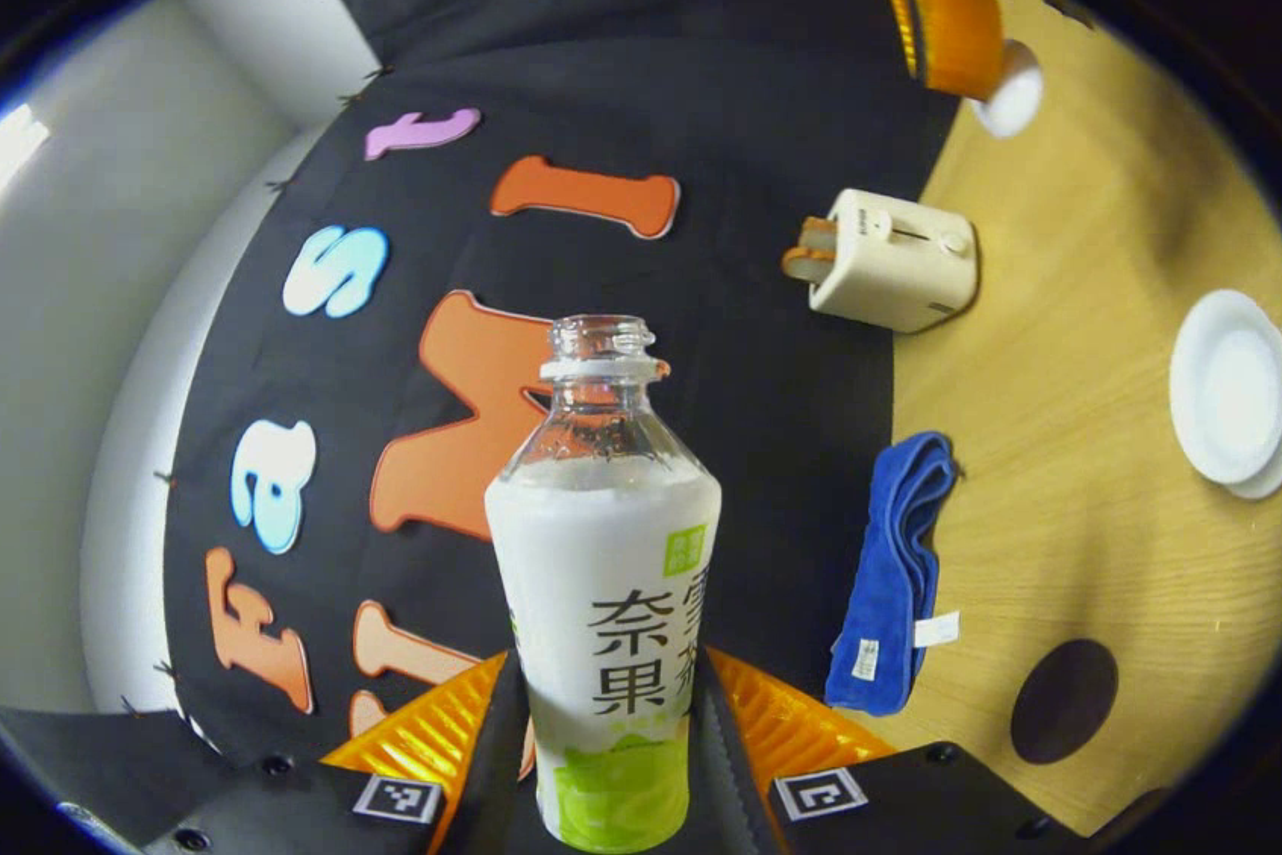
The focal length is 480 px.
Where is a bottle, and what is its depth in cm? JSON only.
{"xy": [605, 497], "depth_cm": 9.5}
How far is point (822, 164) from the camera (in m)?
0.484
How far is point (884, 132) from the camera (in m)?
0.430
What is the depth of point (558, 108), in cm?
60.7
